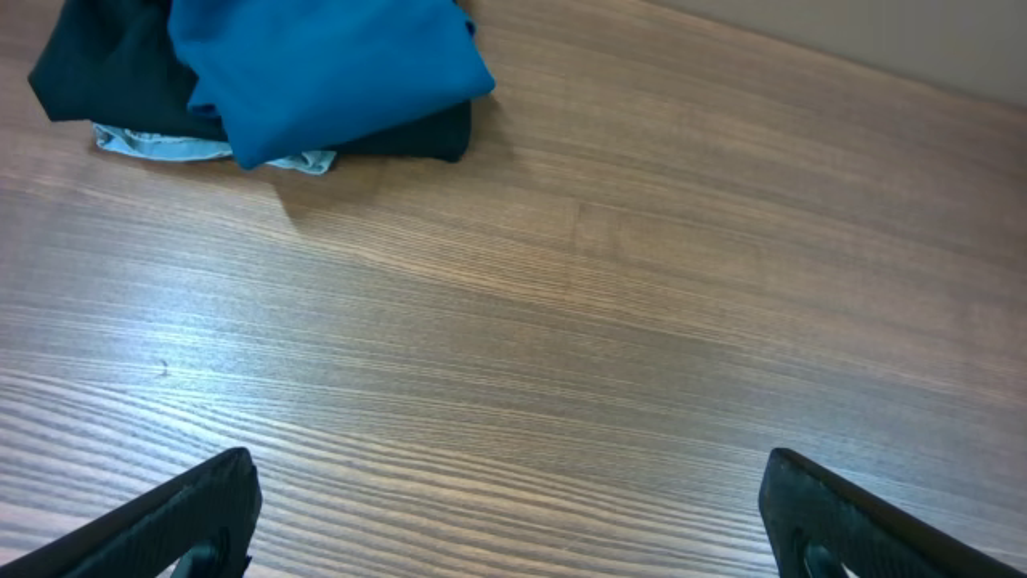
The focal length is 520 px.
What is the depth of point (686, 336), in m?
0.416
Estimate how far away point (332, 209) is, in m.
0.401
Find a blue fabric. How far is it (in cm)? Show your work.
Position in the image: (323, 71)
Opposite edges: (198, 84), (493, 84)
Apparent size = 493 - 198 = 295 px
Actual size ~ 19.2 cm
Depth = focal length * actual size / apparent size = 520 * 19.2 / 295 = 33.8 cm
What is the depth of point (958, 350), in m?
0.462
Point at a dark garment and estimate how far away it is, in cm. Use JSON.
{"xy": [108, 79], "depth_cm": 33.8}
